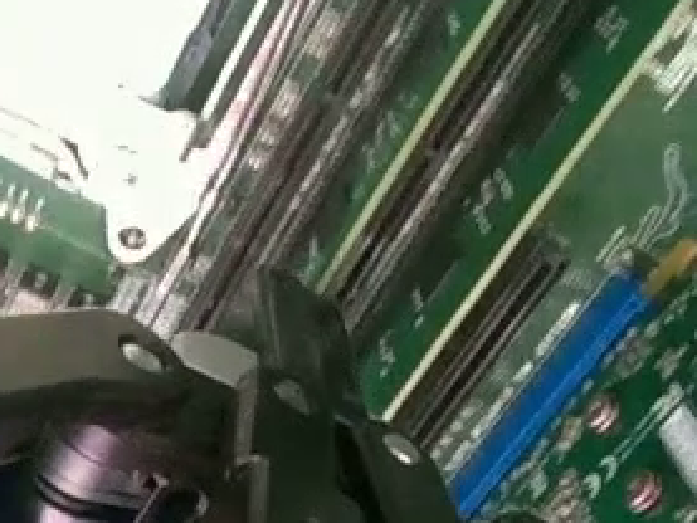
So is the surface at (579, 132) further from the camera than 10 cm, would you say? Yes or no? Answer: yes
